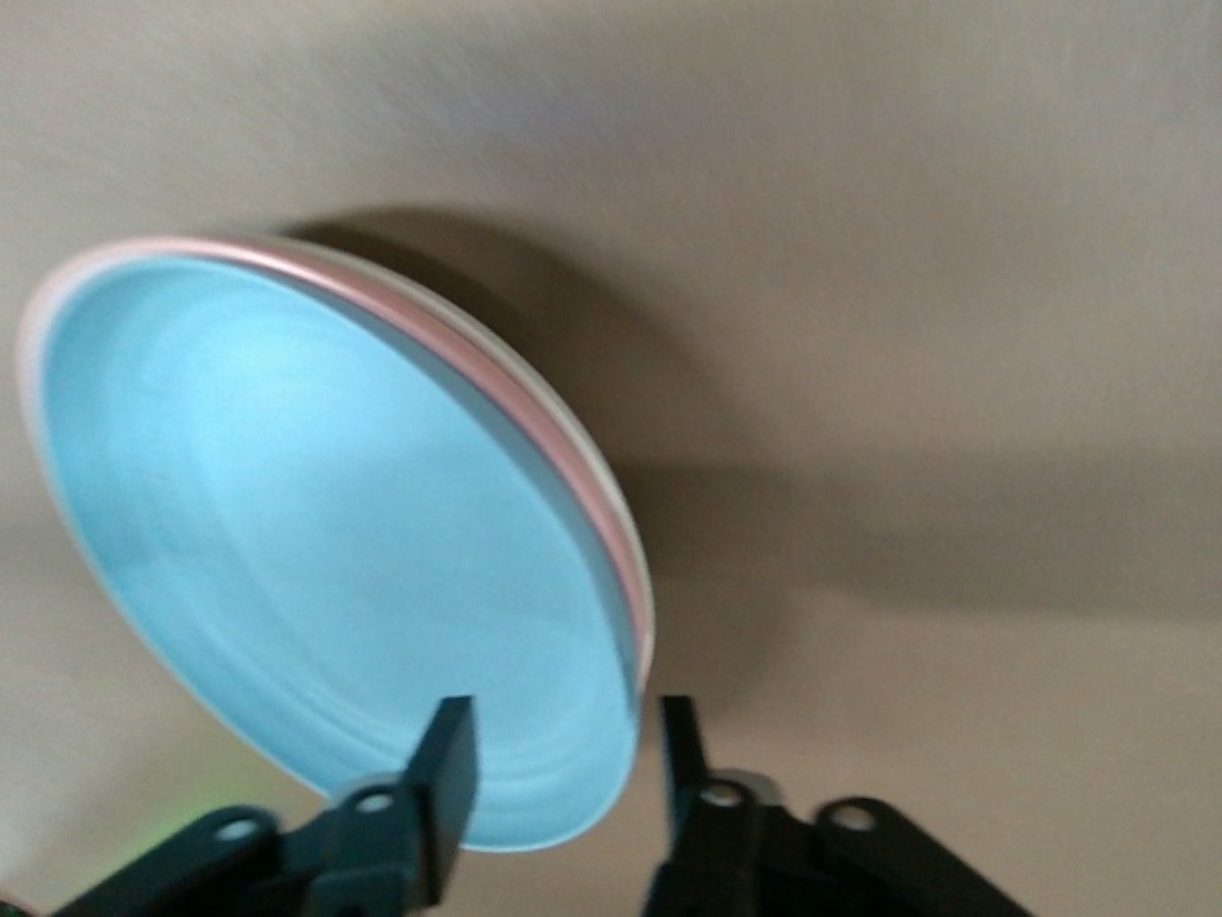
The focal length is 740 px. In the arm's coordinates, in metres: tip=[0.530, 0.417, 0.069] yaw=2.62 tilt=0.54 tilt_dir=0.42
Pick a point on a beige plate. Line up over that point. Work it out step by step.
Beige plate: at (646, 608)
Where the gripper would land: (651, 552)
Gap right in the image ≈ 0.010 m
Gap up in the image ≈ 0.016 m, ignoring height (the point only appears below the landing spot because of the viewpoint)
Image right, in the arm's axes = (cos(yaw), sin(yaw)) = (cos(2.62), sin(2.62)) = (-0.867, 0.498)
Image up, in the arm's axes = (-sin(yaw), cos(yaw)) = (-0.498, -0.867)
Move = gap right × image right + gap up × image up = 0.010 × (-0.867, 0.498) + 0.016 × (-0.498, -0.867) = (-0.017, -0.009) m
Target = tip + move = (0.530, 0.417) + (-0.017, -0.009) = (0.513, 0.408) m
Length of the move = √((-0.017)² + (-0.009)²) = 0.019 m
Already lined up (within 0.02 m)? 0.019 < 0.02, so yes
